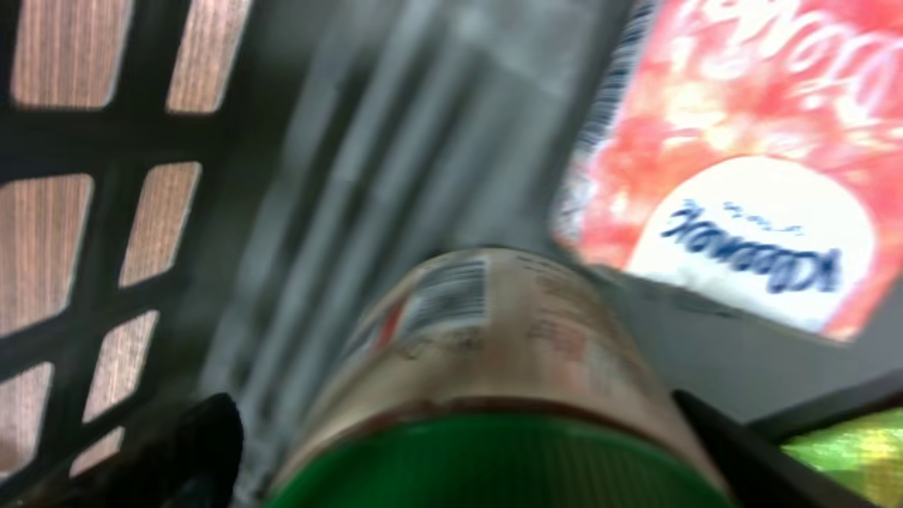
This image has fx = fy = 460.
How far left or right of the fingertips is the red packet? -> right by 47 millimeters
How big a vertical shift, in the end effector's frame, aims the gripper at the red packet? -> up by 48 millimeters
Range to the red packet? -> 74 millimeters
